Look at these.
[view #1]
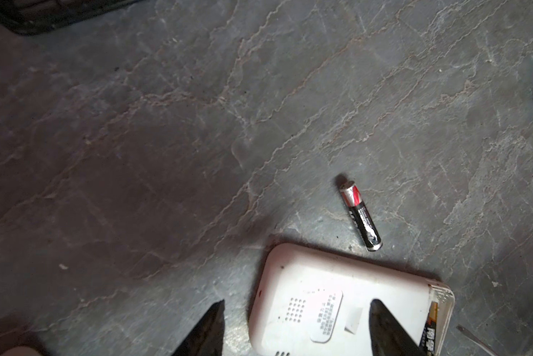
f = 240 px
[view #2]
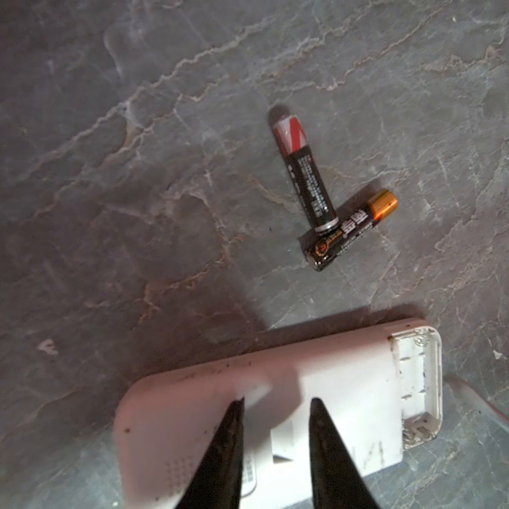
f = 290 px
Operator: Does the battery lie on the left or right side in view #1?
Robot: Right.
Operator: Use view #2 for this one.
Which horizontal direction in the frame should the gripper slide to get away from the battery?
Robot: Left.
